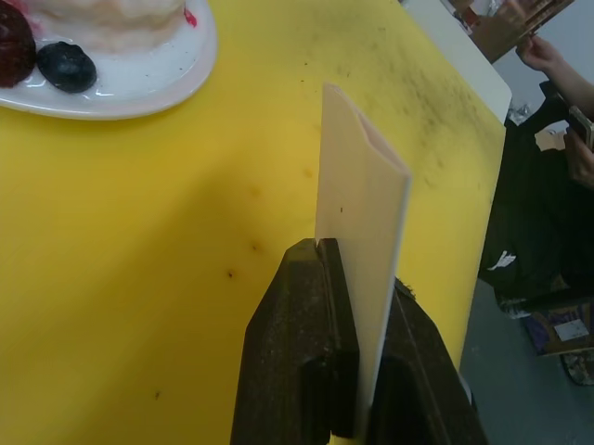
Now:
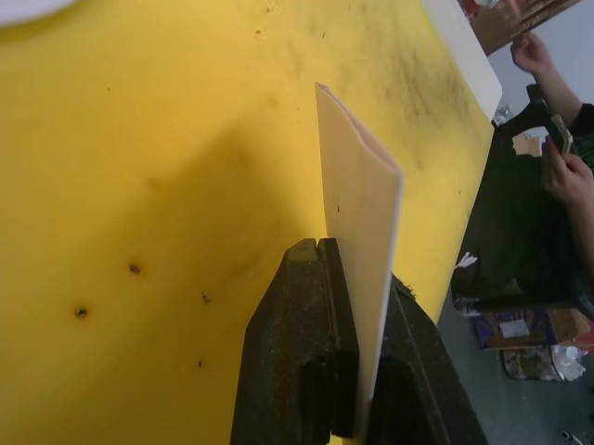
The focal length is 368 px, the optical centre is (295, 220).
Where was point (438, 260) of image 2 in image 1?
[468, 241]
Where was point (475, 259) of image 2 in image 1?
[514, 257]
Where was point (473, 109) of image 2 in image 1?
[483, 114]
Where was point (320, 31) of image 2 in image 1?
[344, 71]
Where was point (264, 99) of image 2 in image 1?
[313, 129]
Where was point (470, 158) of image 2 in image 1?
[486, 157]
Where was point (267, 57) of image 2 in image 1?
[310, 98]
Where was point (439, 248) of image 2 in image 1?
[467, 232]
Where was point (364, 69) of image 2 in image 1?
[382, 94]
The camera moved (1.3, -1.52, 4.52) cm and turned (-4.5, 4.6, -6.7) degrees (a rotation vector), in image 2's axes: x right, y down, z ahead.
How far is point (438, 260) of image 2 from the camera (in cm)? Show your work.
In image 1: (468, 241)
Lens distortion: small
With the camera's turn undone = (468, 241) rotated by (4.5, -4.6, 6.7) degrees = (431, 230)
Disparity in y = 230 - 260 = -30 px
Pixels from centre = 230 - 220 = 10 px
Depth = (focal length · move down - pixels from centre · move ahead) / disparity = (368 · (-1.52) - 10 · 4.52) / (-30) = (-559.36 - 45.2) / (-30) = -604.56 / (-30) = 20.2 cm
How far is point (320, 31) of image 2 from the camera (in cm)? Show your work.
In image 1: (344, 71)
Lens distortion: small
With the camera's turn undone = (344, 71) rotated by (4.5, -4.6, 6.7) degrees = (335, 43)
Disparity in x = 335 - 320 = 15 px
Pixels from centre = 335 - 295 = 40 px
Depth = (focal length · move right - pixels from centre · move ahead) / disparity = (368 · 1.3 - 40 · 4.52) / 15 = (478.4 - 180.8) / 15 = 297.6 / 15 = 19.8 cm
